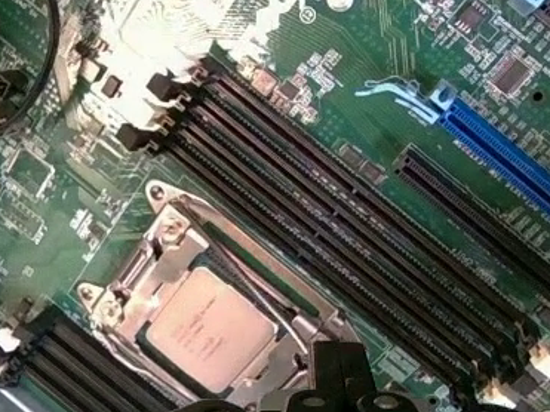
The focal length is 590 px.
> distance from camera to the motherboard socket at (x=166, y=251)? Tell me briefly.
From the lens, the motherboard socket at (x=166, y=251) is about 21.3 centimetres away.
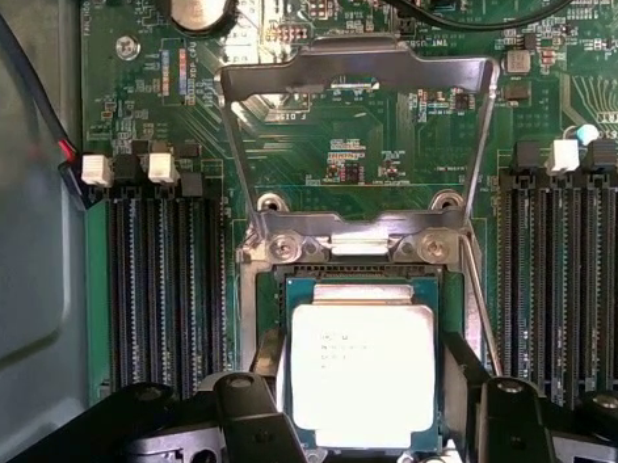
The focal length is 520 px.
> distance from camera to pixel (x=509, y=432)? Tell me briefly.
From the lens, pixel (x=509, y=432) is about 8.6 centimetres away.
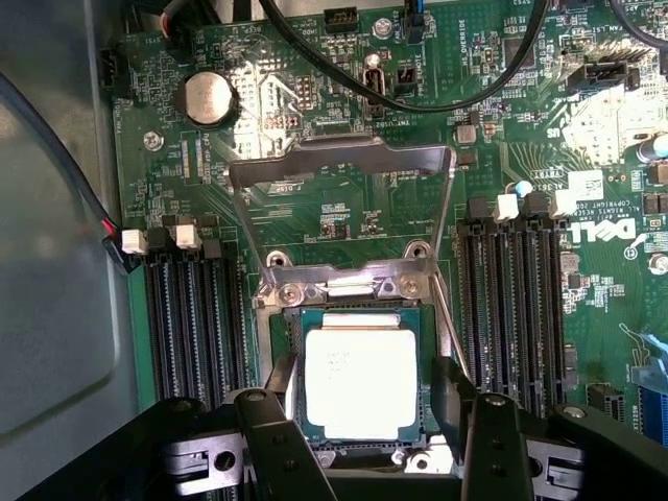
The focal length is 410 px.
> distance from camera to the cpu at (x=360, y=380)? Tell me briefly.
From the lens, the cpu at (x=360, y=380) is about 15.6 centimetres away.
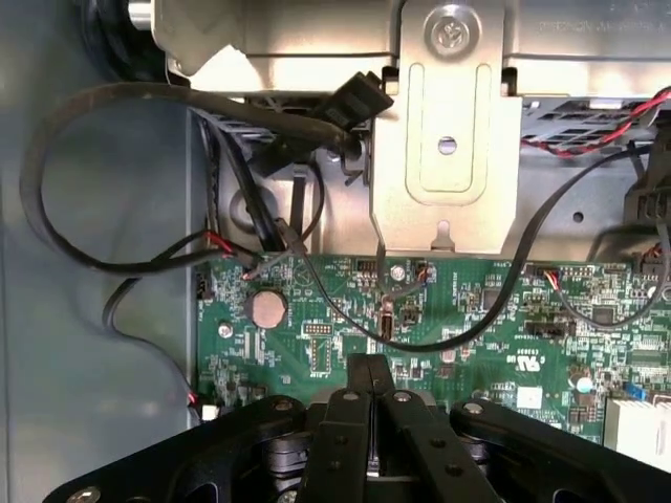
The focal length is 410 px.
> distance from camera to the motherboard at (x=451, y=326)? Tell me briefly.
From the lens, the motherboard at (x=451, y=326) is about 22.3 centimetres away.
